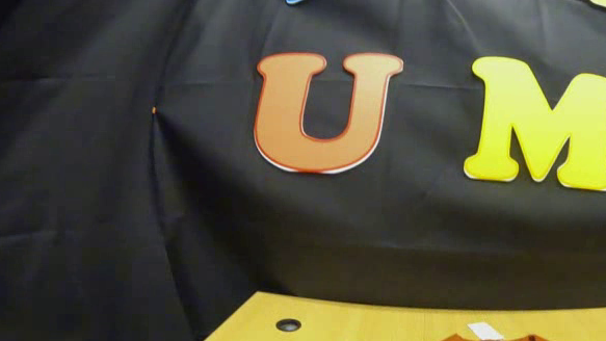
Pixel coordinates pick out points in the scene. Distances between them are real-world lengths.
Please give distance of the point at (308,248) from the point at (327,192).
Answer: About 152 millimetres
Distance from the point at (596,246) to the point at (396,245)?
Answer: About 470 millimetres
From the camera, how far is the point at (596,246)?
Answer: About 503 millimetres
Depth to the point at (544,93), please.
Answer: About 562 millimetres
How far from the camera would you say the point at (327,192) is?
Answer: About 707 millimetres
